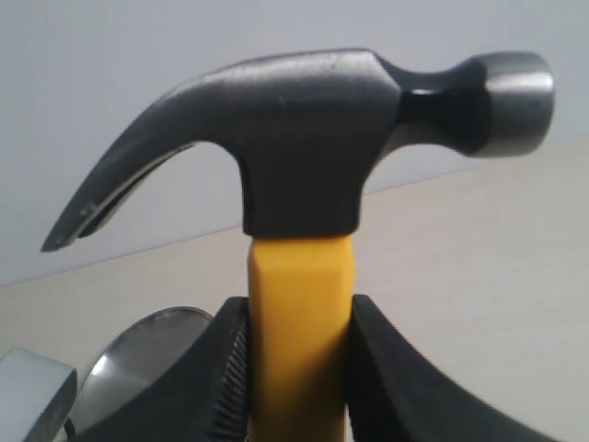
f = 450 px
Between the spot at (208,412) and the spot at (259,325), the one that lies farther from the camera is the spot at (259,325).
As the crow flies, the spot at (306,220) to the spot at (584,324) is 435 mm.
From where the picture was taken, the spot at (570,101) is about 563 mm away.
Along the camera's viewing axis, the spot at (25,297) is 856 mm out.
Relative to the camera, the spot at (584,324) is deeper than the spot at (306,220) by 327 mm.
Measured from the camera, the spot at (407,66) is 546 mm away.
